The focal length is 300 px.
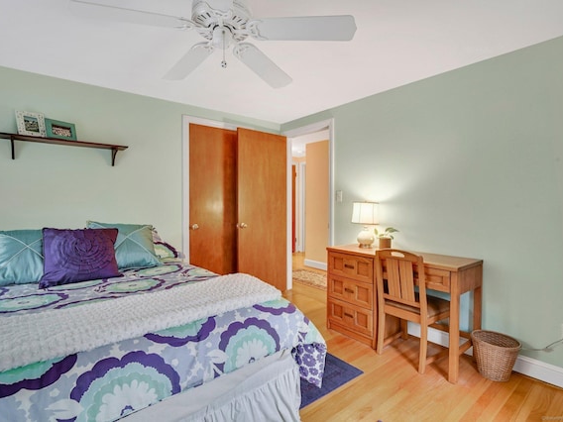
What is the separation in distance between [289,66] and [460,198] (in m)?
1.75

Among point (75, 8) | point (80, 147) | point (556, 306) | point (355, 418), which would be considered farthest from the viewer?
point (80, 147)

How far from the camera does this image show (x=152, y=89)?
2889 mm

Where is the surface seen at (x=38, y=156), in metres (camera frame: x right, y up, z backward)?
(-2.06, 0.46, -2.49)

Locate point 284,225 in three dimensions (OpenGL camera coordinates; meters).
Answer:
(0.04, -0.19, -3.96)

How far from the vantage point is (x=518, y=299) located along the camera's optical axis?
2.18 meters

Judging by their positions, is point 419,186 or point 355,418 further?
point 419,186

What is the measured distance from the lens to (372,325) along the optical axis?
2.51m

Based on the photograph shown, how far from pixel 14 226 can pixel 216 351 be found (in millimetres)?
2266

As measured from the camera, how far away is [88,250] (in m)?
1.86

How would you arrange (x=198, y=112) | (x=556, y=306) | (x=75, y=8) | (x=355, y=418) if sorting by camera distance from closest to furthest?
1. (x=75, y=8)
2. (x=355, y=418)
3. (x=556, y=306)
4. (x=198, y=112)

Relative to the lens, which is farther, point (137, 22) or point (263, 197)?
point (263, 197)

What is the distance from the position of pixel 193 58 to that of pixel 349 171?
2055 millimetres

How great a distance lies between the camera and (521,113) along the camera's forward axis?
85.2 inches

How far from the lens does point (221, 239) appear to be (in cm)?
365

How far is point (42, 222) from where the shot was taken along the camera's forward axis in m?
2.50

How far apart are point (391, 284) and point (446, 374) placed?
2.28 ft

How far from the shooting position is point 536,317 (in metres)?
2.11

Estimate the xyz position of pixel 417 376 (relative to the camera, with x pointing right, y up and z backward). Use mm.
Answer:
(954, -1164, -2111)

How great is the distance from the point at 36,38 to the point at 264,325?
2383mm

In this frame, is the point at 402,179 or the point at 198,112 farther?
the point at 198,112

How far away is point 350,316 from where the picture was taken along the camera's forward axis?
269 centimetres

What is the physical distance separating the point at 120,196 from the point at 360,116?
2.57 metres
